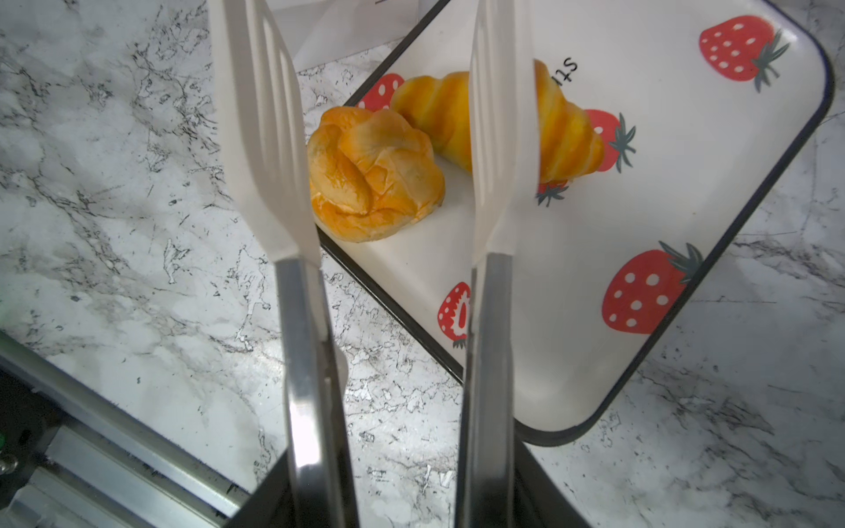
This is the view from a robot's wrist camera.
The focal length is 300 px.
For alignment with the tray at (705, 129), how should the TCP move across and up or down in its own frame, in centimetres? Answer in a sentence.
It's 22.4 centimetres right and 6.8 centimetres up in the gripper's frame.
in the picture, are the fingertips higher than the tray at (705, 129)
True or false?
False.
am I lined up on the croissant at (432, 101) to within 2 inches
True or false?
false
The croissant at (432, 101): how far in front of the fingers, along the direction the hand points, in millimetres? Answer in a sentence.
The approach depth from the fingertips to the croissant at (432, 101) is about 161 millimetres.
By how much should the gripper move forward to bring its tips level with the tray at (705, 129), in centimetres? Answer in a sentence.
In the pointing direction, the distance still to close between the jaws and the tray at (705, 129) is 18.8 centimetres.
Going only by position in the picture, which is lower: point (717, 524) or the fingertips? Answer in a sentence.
Point (717, 524) is lower in the picture.
